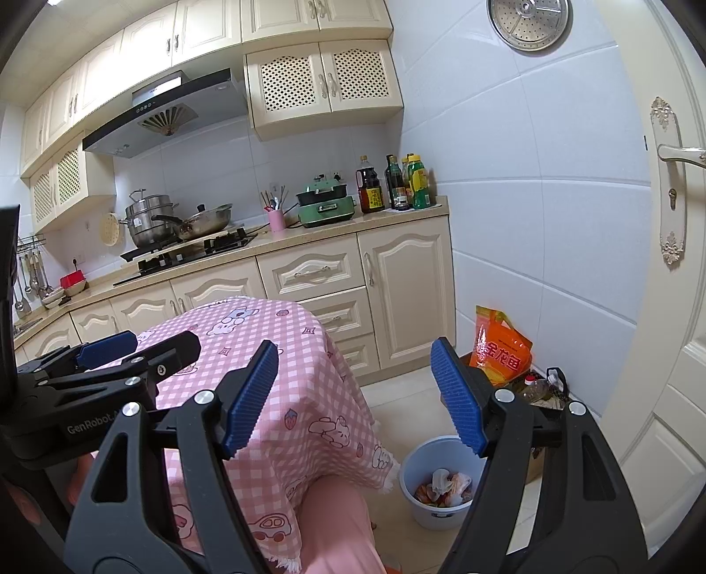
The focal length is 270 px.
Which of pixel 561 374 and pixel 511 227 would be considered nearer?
pixel 561 374

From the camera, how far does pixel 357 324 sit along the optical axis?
117.2cm

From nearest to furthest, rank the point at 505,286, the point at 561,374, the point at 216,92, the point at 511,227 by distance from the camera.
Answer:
the point at 561,374 → the point at 511,227 → the point at 505,286 → the point at 216,92

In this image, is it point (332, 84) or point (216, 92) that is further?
point (332, 84)

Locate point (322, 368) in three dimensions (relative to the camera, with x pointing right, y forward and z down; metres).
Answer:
(-0.045, 0.362, 0.134)

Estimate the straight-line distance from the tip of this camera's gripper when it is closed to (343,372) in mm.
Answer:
400

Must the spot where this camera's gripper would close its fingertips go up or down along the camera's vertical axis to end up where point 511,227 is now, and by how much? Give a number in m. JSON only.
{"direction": "up", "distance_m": 0.178}

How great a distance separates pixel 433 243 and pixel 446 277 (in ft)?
0.592

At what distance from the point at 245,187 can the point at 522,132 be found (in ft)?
4.603

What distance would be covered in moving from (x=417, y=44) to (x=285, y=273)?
116.5 cm

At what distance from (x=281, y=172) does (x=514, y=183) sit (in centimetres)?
123.8

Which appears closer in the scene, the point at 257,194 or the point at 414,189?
the point at 414,189

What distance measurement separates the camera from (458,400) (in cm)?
9.0

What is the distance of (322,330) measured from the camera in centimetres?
45.2

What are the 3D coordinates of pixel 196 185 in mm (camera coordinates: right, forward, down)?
(-944, 1372, -517)

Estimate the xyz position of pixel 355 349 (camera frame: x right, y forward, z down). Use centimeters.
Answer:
(0.5, 120.4, 34.9)

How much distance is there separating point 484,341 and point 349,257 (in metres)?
0.622

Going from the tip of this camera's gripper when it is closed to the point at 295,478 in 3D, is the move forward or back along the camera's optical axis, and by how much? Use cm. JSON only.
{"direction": "forward", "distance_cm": 14.4}

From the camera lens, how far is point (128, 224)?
1034 mm

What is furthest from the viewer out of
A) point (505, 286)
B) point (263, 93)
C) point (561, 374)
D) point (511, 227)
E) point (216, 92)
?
point (263, 93)

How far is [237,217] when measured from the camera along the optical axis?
1474mm

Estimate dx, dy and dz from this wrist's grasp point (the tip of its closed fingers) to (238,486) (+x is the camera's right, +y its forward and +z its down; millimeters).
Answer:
(-122, 69, 187)

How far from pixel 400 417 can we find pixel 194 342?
1.120m

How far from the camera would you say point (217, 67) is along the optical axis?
39.23 inches

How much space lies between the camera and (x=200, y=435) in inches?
2.40

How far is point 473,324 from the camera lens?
1.106m

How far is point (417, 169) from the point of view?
1099mm
